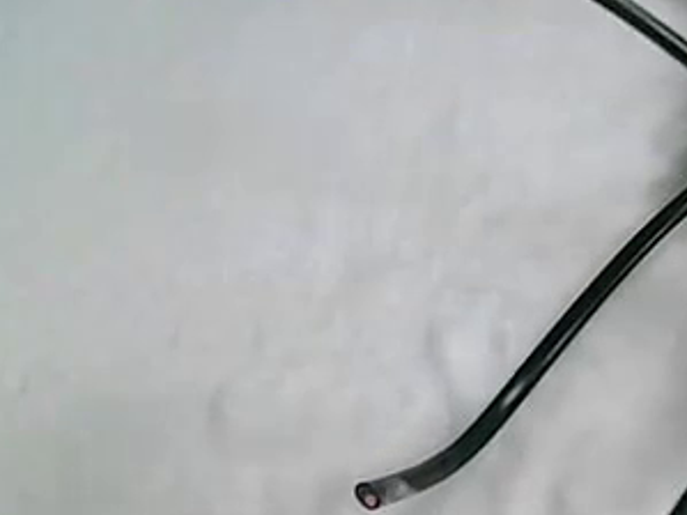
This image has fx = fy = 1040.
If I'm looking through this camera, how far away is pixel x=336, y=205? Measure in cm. About 24.7cm.
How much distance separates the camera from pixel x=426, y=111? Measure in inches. About 10.1in.
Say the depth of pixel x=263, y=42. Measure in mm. About 285mm.
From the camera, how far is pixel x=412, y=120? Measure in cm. About 25.5cm.
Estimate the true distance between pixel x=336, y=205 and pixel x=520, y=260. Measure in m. About 0.047m.
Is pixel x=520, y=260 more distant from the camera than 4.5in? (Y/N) Y.
